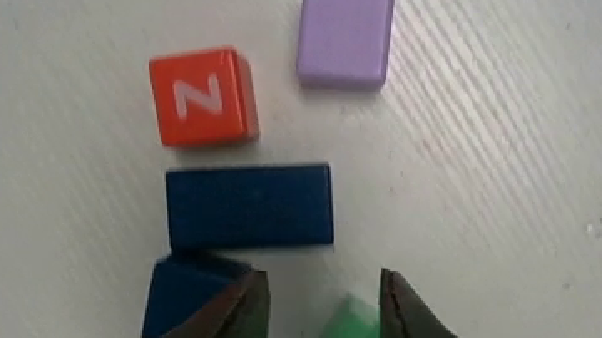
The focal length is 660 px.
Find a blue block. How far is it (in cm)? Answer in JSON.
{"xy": [261, 204], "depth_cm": 23.5}
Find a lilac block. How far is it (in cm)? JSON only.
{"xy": [343, 40], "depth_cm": 21.4}
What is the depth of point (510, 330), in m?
0.254
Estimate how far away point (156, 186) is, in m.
0.249
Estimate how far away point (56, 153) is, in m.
0.248
